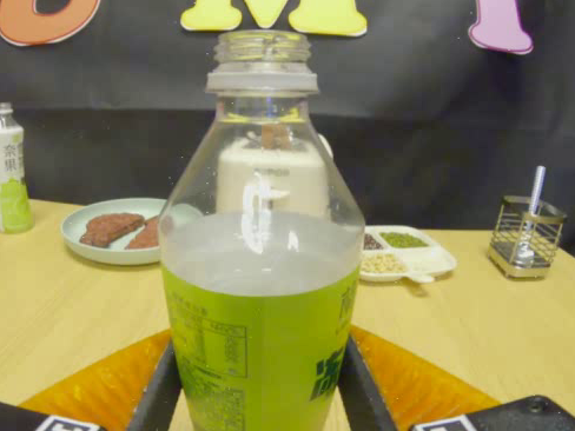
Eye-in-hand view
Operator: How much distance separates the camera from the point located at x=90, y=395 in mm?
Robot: 92 mm
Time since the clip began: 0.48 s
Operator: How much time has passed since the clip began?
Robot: 0.48 seconds have passed since the clip began.
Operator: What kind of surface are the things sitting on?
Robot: A light wooden tabletop
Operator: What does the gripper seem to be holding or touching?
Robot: A clear plastic bottle with a green label
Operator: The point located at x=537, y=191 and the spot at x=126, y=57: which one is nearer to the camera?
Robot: The point located at x=537, y=191
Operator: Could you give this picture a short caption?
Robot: Gripper at an open drink bottle
